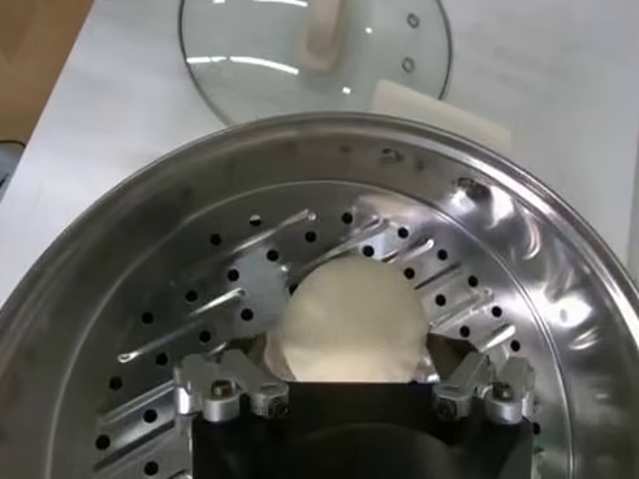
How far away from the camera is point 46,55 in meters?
1.12

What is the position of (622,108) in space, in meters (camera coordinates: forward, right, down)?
(0.483, 0.351, -0.151)

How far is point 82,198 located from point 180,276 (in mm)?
189

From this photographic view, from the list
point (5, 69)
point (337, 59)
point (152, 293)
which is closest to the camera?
point (152, 293)

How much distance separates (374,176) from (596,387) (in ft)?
0.52

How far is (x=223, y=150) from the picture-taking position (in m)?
0.18

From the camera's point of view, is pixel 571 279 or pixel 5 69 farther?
pixel 5 69

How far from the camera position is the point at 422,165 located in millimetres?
211

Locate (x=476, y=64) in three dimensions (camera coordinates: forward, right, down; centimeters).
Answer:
(46.6, 17.4, -19.3)

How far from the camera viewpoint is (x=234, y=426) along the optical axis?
140mm

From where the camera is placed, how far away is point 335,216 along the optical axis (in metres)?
0.26

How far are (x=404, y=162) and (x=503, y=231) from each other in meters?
0.06

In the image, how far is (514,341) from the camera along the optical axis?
255 millimetres

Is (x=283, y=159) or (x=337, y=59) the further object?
(x=337, y=59)

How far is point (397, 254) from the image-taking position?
0.26 metres

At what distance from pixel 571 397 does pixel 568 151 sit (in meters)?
0.33

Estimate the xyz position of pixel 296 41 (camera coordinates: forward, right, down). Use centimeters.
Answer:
(43.8, -2.4, -20.4)

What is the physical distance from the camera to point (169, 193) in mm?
206

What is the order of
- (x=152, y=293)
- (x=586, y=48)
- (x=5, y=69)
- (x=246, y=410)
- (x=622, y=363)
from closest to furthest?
(x=246, y=410)
(x=622, y=363)
(x=152, y=293)
(x=586, y=48)
(x=5, y=69)

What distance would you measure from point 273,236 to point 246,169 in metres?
0.04

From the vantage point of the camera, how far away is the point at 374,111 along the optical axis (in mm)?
432

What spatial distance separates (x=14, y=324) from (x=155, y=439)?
115 mm

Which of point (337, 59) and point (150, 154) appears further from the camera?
point (337, 59)
